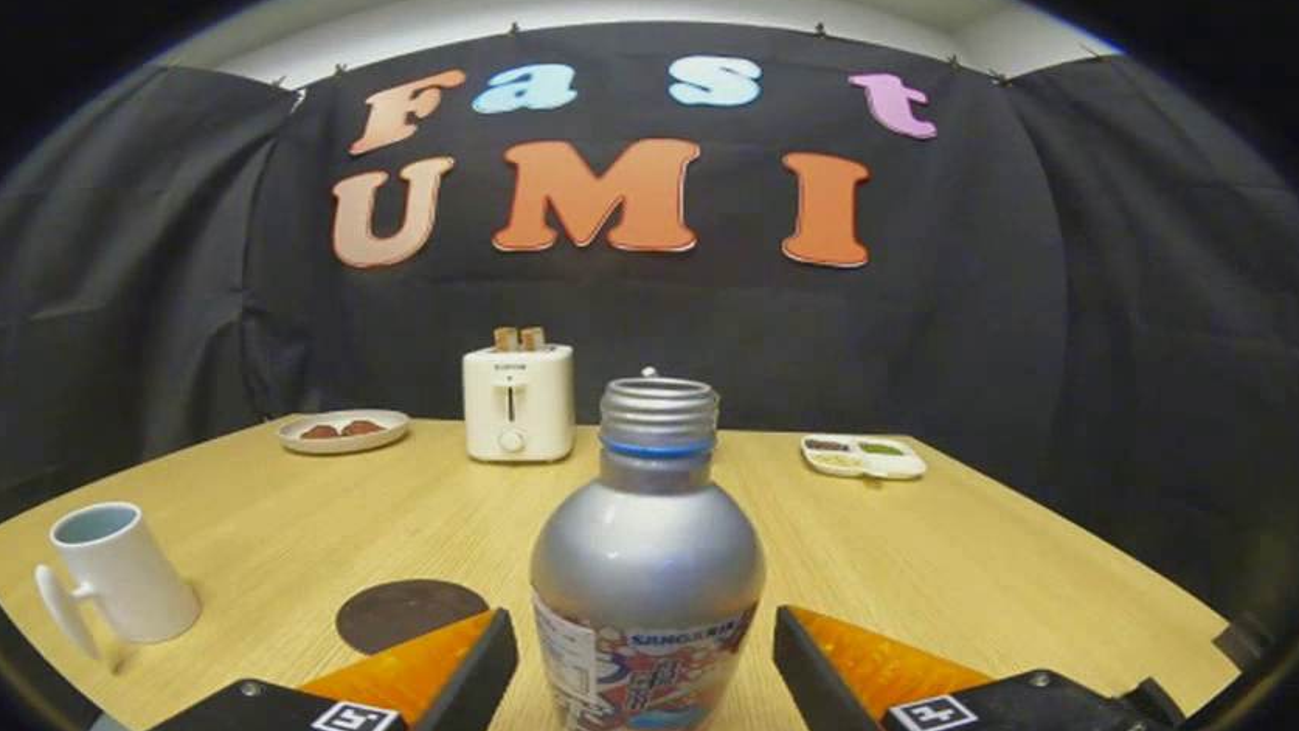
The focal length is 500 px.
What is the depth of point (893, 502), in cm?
49.4
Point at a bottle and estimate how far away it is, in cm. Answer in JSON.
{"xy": [646, 595], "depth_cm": 12.6}
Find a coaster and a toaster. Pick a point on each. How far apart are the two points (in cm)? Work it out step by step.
Coaster: pixel (408, 610), depth: about 28.1 cm
Toaster: pixel (516, 401), depth: about 61.8 cm
Offset across the image: about 17.7 cm
Depth offset = 61.8 - 28.1 = 33.7 cm
Straight-line distance = sqrt(offset across the image^2 + depth offset^2) = sqrt(17.7^2 + 33.7^2) = 38.1 cm
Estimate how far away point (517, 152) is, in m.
0.811
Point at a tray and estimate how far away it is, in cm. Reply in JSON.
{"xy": [863, 458], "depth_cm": 60.3}
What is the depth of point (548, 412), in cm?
62.7
